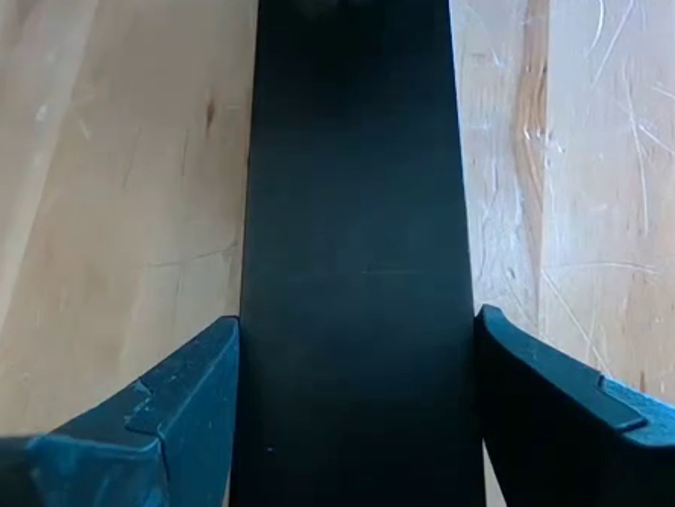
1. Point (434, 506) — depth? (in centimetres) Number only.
8.6
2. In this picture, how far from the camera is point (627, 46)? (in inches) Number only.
7.0
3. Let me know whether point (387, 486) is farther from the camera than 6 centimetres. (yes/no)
Yes.
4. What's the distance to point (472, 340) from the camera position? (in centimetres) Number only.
9.8
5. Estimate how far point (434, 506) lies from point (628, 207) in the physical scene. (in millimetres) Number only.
123
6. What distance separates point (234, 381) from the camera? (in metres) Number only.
0.088
